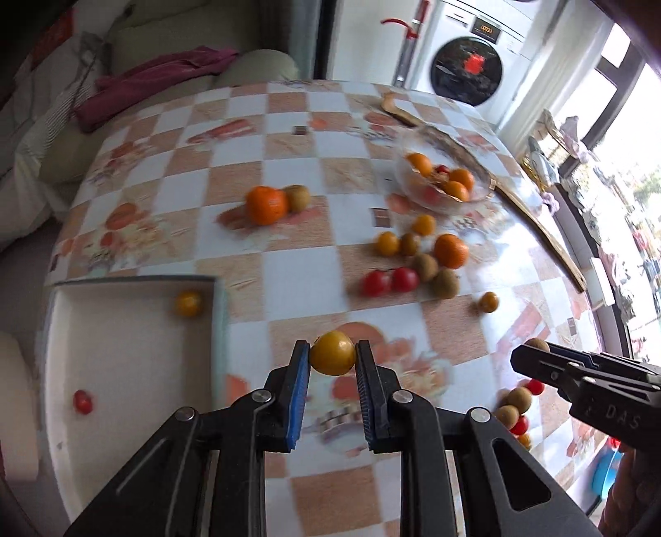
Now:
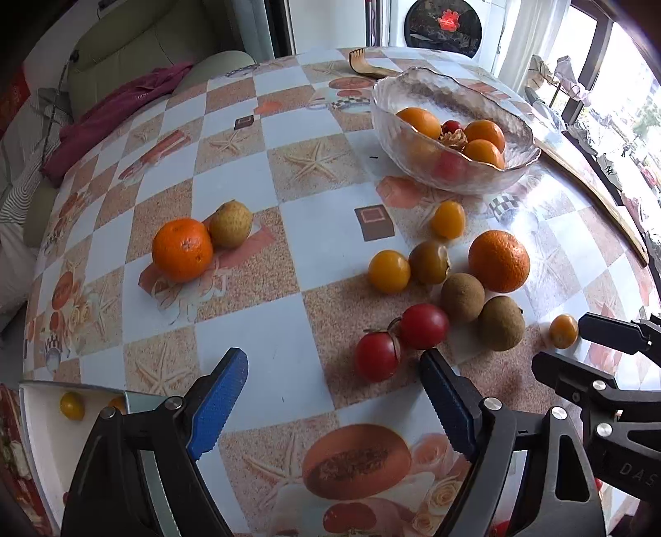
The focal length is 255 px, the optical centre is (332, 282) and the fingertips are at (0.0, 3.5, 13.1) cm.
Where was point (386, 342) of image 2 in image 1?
[382, 276]
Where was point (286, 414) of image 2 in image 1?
[317, 311]
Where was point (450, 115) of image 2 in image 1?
[444, 160]
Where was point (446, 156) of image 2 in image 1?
[429, 189]
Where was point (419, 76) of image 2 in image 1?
[427, 130]
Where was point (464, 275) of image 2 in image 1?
[428, 255]
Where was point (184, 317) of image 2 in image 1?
[255, 247]
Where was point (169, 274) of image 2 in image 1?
[256, 218]
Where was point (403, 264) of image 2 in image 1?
[395, 241]
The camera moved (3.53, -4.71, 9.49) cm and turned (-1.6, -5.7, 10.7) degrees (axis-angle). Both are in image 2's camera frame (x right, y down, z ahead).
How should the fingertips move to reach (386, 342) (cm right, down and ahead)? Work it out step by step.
In image 1: (382, 276)
Lens distortion: small
Corrected for the turn = (382, 276) rotated by (1.6, 5.7, -10.7) degrees = (406, 257)
Parallax in y = 257 − 342 = -85 px
Pixels from centre = 257 − 282 = -25 px
Depth = (focal length × move down − pixels from centre × move ahead) ÷ parallax = (255 × (-4.71) − (-25) × 9.49) ÷ (-85) = (-1201.05 − (-237.25)) ÷ (-85) = -963.8 ÷ (-85) = 11.3 cm
Right of the camera ≈ 2.5 cm
Down from the camera ≈ 2.8 cm
Offset = (right, down, depth) − fingertips = (2.5, 2.8, 11.3) − (0.0, 3.5, 13.1) = (2.5, -0.7, -1.8) cm
Between the fingers? maybe
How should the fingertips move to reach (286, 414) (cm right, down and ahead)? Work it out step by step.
In image 1: (317, 311)
Lens distortion: too large to triangulate
Estimated depth ≈ 11.1 cm
Right of the camera ≈ -2.3 cm
Down from the camera ≈ 6.5 cm
Offset = (right, down, depth) − fingertips = (-2.3, 6.5, 11.1) − (0.0, 3.5, 13.1) = (-2.3, 3.0, -2.0) cm
Between the fingers? no
